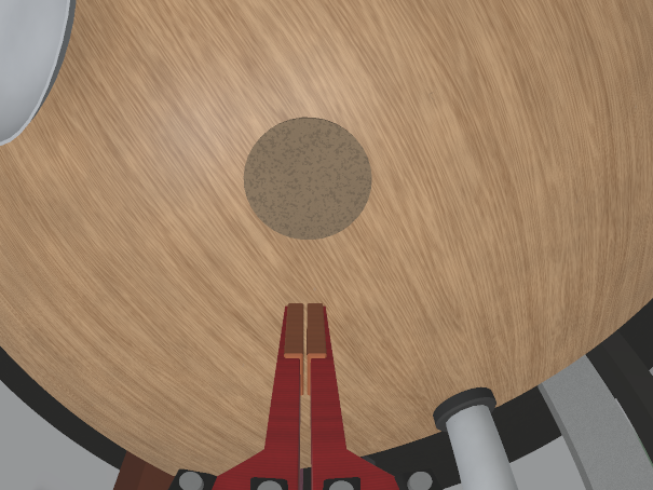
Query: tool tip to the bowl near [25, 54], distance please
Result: approx. 0.298m
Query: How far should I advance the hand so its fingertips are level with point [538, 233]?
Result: approx. 0.117m
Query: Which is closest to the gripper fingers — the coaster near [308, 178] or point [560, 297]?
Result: the coaster
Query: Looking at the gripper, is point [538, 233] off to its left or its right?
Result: right
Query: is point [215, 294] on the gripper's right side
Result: no
